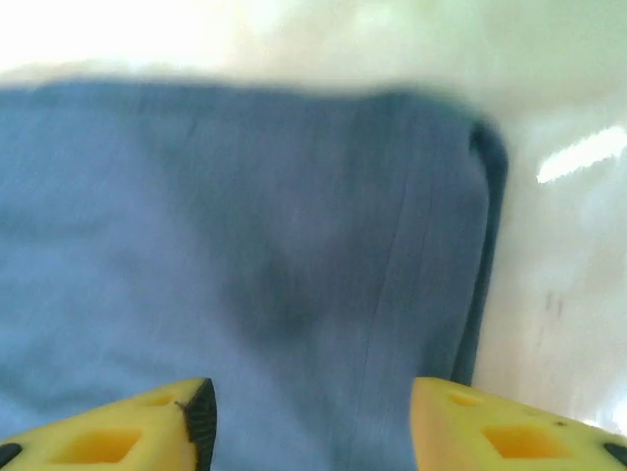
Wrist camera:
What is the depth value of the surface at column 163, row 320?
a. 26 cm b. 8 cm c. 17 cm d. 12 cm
d.
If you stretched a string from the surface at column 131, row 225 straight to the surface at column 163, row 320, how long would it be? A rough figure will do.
3 cm
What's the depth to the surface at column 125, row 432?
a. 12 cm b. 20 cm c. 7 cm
c.
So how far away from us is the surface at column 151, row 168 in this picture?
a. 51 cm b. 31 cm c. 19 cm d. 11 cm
d.
